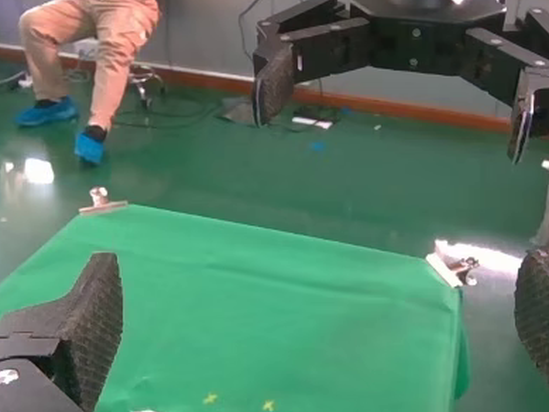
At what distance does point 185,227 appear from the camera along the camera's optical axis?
3.018 ft

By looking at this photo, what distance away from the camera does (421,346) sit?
0.716 meters

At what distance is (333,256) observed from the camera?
86.9 centimetres

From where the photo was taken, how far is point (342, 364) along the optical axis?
0.689 metres

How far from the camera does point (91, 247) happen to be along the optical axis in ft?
2.849

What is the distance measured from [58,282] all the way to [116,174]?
190.2 centimetres

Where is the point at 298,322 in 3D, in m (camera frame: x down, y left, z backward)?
(0.143, -0.030, -0.746)

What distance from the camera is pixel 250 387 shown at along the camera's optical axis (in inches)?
25.74

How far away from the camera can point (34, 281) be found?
0.798 m

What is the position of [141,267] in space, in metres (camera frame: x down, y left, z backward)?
(0.084, 0.179, -0.834)

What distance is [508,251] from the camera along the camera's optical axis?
7.100 feet

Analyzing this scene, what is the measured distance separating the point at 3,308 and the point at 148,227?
239 millimetres

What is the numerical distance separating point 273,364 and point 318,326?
84 millimetres

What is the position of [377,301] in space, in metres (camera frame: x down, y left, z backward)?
(0.123, -0.133, -0.786)

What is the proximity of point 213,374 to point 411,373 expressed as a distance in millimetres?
221

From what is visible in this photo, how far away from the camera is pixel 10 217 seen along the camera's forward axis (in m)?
2.346
